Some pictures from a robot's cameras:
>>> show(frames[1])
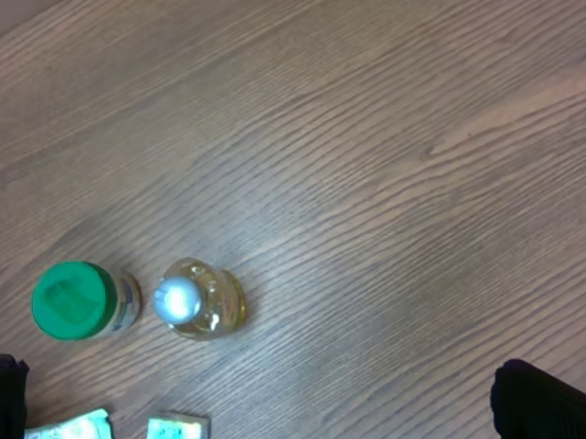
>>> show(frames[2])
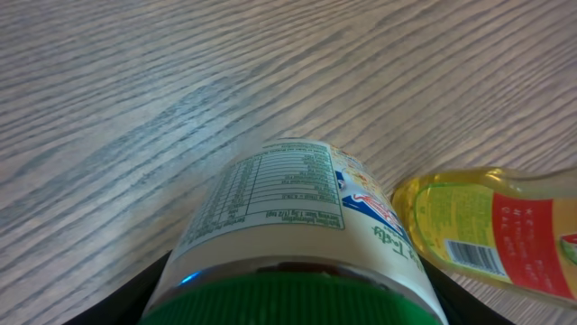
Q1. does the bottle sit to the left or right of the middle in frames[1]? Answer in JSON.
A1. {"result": "left"}

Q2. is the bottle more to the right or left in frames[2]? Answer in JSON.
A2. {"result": "right"}

